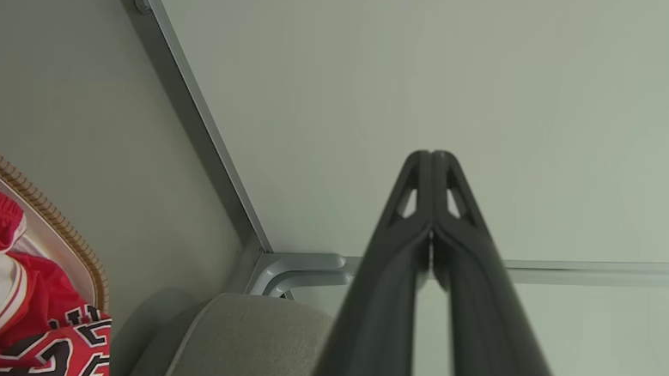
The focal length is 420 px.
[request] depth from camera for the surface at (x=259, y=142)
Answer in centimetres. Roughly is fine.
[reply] It's roughly 77cm from the lens.
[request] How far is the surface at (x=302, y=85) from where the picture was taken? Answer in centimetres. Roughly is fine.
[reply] Roughly 66cm from the viewpoint.
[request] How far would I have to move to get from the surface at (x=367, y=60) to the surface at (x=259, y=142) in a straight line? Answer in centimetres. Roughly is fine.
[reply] approx 27cm
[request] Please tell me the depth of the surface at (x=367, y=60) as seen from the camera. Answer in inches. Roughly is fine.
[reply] Approximately 23in.
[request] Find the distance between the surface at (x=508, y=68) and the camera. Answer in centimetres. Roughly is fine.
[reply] Roughly 54cm from the viewpoint.
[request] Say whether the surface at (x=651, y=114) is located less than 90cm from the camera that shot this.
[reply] Yes.
